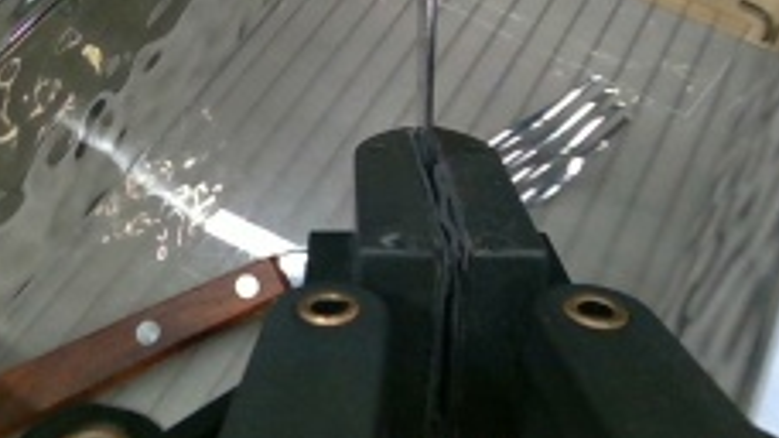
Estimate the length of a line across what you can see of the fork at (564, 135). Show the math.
Real size: about 2.1 cm
Opposite edges: (546, 106), (582, 164)
Size in pixels = sqrt((582 - 546)^2 + (164 - 106)^2) = 68 px
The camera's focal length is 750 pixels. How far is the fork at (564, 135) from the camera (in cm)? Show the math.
Distance from the camera = focal length * real size / size in pixels = 750 * 2.1 / 68 = 23.2 cm
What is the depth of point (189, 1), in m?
0.206
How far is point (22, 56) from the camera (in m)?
0.157
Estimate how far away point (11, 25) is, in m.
0.184
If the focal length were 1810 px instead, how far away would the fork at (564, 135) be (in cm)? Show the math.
Distance from the camera = focal length * real size / size in pixels = 1810 * 2.1 / 68 = 55.9 cm
